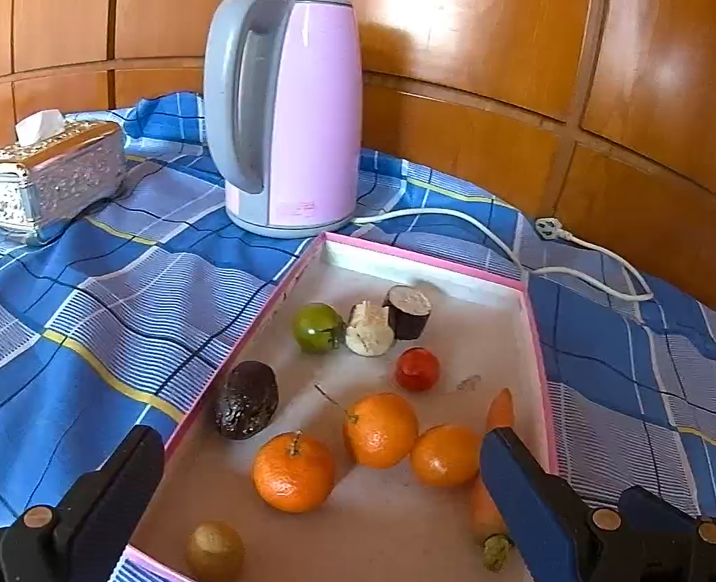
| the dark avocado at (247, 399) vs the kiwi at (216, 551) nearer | The kiwi. |
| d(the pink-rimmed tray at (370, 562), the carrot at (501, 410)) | 12 centimetres. |
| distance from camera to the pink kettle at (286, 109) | 33 centimetres. |
